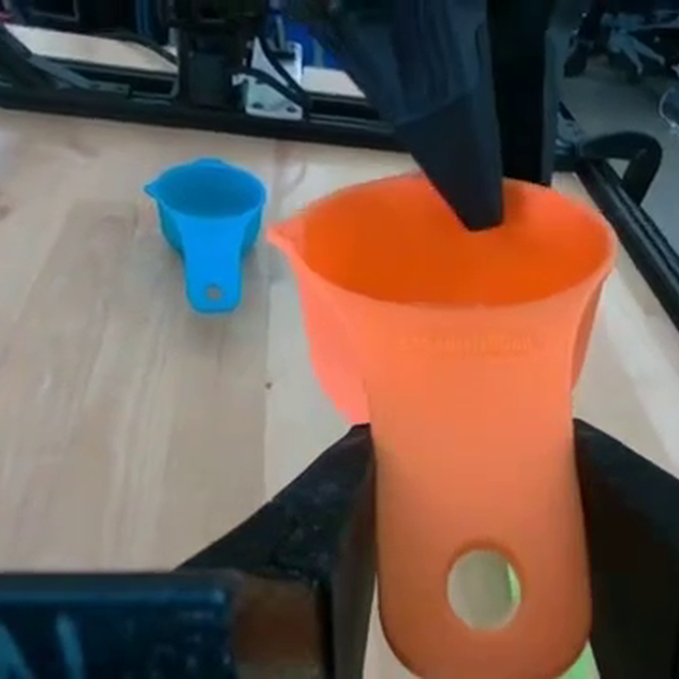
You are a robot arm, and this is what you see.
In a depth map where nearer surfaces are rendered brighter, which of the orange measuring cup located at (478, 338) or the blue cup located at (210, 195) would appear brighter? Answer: the orange measuring cup
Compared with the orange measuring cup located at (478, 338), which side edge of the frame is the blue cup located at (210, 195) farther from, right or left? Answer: right
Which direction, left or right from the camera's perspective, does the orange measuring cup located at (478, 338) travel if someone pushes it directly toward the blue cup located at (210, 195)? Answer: left
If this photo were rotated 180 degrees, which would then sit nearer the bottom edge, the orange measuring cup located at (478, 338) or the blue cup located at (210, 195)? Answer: the blue cup
